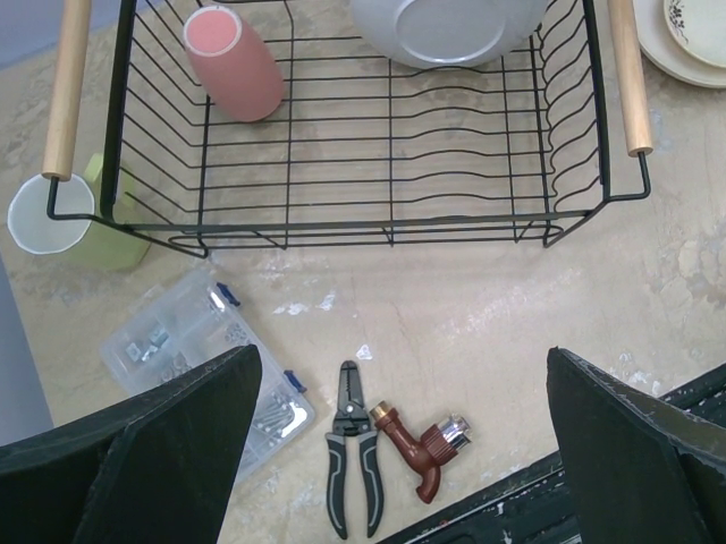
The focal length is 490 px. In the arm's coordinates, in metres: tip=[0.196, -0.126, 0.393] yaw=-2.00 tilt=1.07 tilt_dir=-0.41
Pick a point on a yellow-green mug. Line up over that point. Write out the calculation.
Yellow-green mug: pixel (90, 244)
Spot straight below the gripper: (431, 380)
Gap right in the image: about -0.324 m
Gap up in the image: about 0.122 m
Image right, in the arm's axes = (cos(yaw), sin(yaw)) = (cos(-2.00), sin(-2.00)) = (-0.416, -0.909)
Image up, in the arm's axes = (-sin(yaw), cos(yaw)) = (0.909, -0.416)
Move = gap right * image right + gap up * image up = -0.324 * (-0.416, -0.909) + 0.122 * (0.909, -0.416) = (0.246, 0.244) m
Target = tip + move = (0.196, -0.126) + (0.246, 0.244) = (0.442, 0.118) m
Length of the move = sqrt(0.246^2 + 0.244^2) = 0.346 m
Already lined up (within 0.02 m)? 0.346 >= 0.02, so no
